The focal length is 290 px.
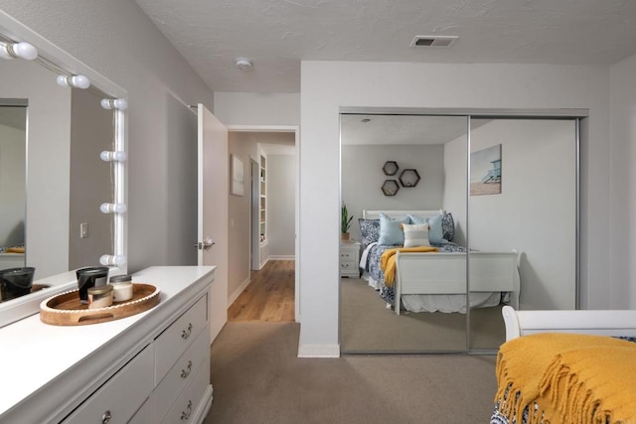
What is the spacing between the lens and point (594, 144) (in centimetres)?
250

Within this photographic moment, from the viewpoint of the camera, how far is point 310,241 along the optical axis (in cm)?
243

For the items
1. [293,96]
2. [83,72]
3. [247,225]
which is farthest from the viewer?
[247,225]

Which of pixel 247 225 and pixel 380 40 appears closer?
pixel 380 40

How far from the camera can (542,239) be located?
2.56 metres

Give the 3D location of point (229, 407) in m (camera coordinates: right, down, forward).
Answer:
(-0.56, 1.23, 1.80)

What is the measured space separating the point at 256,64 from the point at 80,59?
140cm

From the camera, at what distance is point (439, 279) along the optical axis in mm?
2547

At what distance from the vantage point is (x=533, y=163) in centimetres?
254

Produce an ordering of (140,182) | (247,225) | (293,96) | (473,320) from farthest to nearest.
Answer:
(247,225) > (293,96) > (473,320) > (140,182)

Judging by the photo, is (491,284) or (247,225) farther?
(247,225)

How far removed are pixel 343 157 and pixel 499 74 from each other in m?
1.53

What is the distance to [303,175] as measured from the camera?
2408 mm

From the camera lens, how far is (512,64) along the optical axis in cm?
248

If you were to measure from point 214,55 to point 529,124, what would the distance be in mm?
2769

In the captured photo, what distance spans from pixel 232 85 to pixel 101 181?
1.89 m

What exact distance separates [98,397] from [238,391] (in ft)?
4.31

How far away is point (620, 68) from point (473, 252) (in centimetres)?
199

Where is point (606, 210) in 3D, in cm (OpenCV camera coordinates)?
(252, -2, 251)

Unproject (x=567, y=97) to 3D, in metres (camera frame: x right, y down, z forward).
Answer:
(2.18, -1.00, 2.51)

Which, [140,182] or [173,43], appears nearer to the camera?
[140,182]

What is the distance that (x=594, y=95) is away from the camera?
98.9 inches

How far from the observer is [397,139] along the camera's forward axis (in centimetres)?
256
